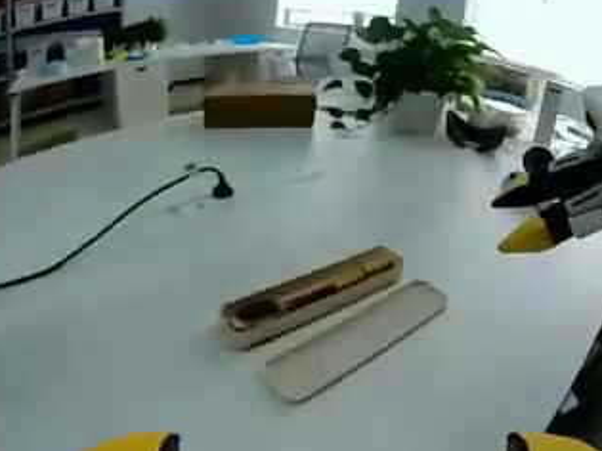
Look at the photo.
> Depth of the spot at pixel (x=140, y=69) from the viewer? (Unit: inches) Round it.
113 inches
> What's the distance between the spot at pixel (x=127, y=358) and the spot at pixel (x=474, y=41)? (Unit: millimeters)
1123 millimeters
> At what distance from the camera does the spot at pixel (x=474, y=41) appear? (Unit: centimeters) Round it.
99 centimeters
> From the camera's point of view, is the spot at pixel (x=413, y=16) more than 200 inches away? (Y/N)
N
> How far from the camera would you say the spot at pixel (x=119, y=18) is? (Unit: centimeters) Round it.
472 centimeters
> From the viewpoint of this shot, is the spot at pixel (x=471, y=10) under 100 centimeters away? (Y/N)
N
